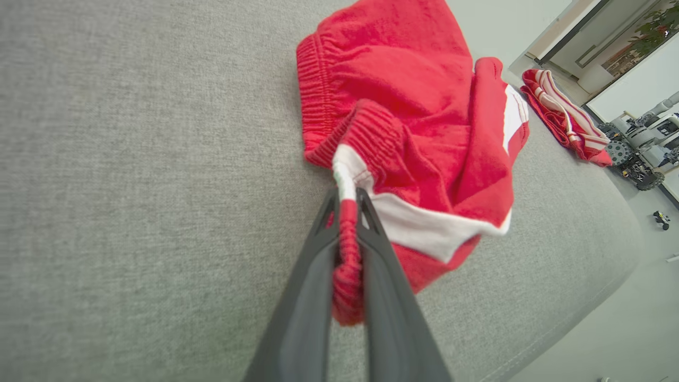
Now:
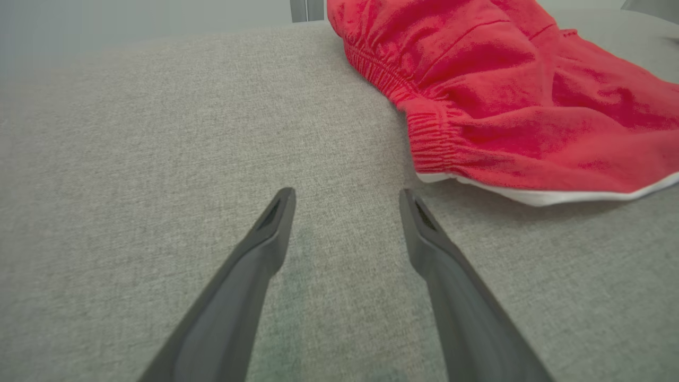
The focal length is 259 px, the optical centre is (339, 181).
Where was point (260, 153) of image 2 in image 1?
[149, 12]
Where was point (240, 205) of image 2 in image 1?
[113, 39]
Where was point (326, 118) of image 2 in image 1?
[225, 14]
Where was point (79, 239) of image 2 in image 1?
out of view
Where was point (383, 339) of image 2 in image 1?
[212, 158]
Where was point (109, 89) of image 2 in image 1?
out of view
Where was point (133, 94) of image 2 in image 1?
out of view
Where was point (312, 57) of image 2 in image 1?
out of view
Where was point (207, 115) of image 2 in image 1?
out of view
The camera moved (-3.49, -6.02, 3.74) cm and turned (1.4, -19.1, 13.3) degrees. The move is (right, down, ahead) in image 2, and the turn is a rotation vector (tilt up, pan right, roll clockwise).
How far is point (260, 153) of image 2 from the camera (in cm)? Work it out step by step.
Match in image 1: (149, 12)
Lens distortion: too large to triangulate
Estimated depth ≈ 15.3 cm
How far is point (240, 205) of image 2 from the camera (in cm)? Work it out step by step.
Match in image 1: (113, 39)
Lens distortion: too large to triangulate
Estimated depth ≈ 13.2 cm
